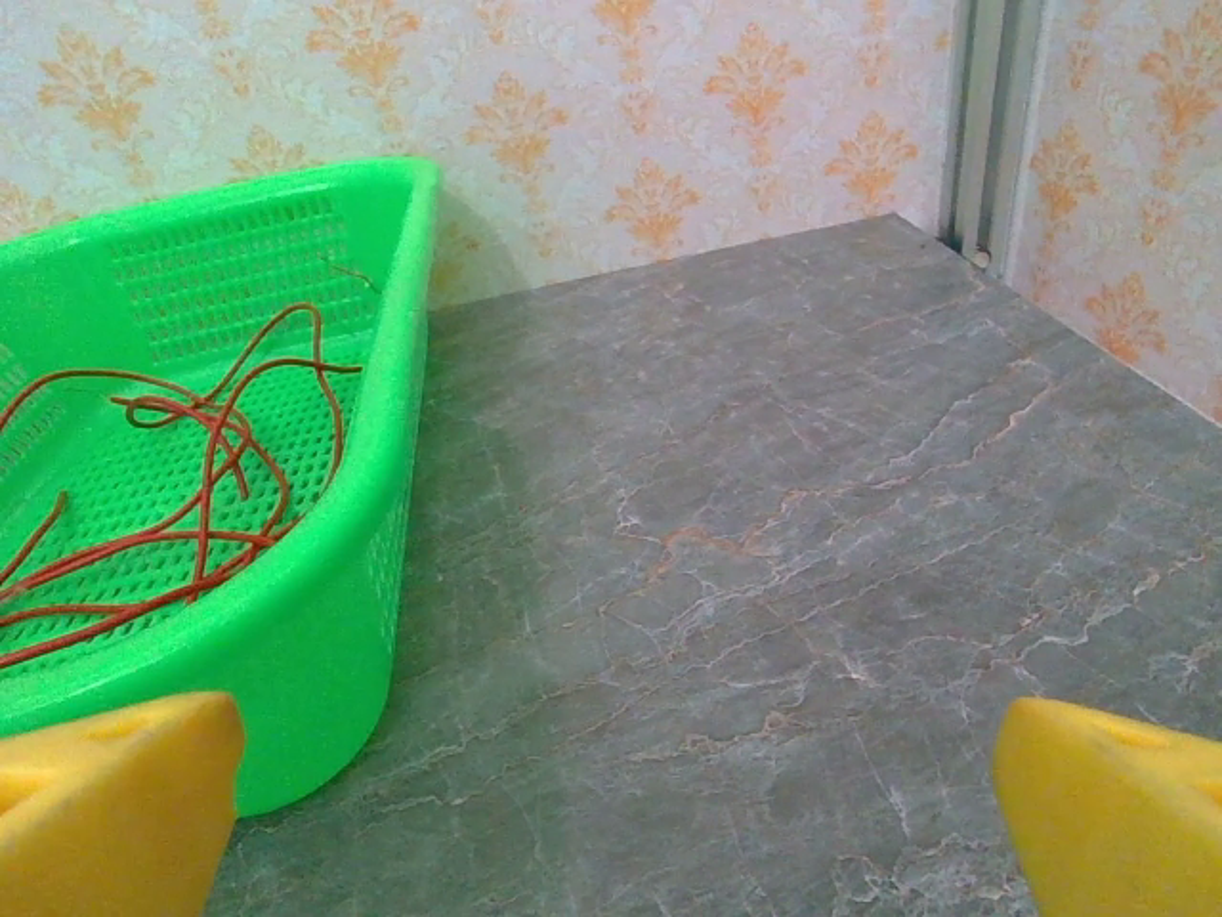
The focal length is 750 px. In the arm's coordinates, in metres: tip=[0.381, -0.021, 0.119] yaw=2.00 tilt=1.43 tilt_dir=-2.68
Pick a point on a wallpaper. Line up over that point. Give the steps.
Wallpaper: pixel (604, 134)
Spot straight below the gripper: below the picture
Error right in the picture ≈ -0.012 m
Error up in the picture ≈ 0.416 m
Picture right, in the arm's axes = (cos(yaw), sin(yaw)) = (cos(2.00), sin(2.00)) = (-0.416, 0.909)
Picture up, in the arm's axes = (-sin(yaw), cos(yaw)) = (-0.909, -0.416)
Move = error right × picture right + error up × picture up = -0.012 × (-0.416, 0.909) + 0.416 × (-0.909, -0.416) = (-0.373, -0.184) m
Goal = tip + move = (0.381, -0.021) + (-0.373, -0.184) = (0.008, -0.205) m
Distance to move = √((-0.373)² + (-0.184)²) = 0.416 m
Lined up to begin with (within 0.02 m)? 0.416 ≥ 0.02, so no
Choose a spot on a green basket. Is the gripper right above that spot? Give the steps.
Green basket: pixel (159, 287)
Spot straight below the gripper: below the picture
Error right in the picture ≈ -0.276 m
Error up in the picture ≈ 0.347 m
Picture right, in the arm's axes = (cos(yaw), sin(yaw)) = (cos(2.00), sin(2.00)) = (-0.416, 0.909)
Picture up, in the arm's axes = (-sin(yaw), cos(yaw)) = (-0.909, -0.416)
Move = error right × picture right + error up × picture up = -0.276 × (-0.416, 0.909) + 0.347 × (-0.909, -0.416) = (-0.201, -0.395) m
Goal = tip + move = (0.381, -0.021) + (-0.201, -0.395) = (0.180, -0.416) m
Distance to move = √((-0.201)² + (-0.395)²) = 0.443 m
Lined up (within 0.02 m)? 0.443 ≥ 0.02, so no
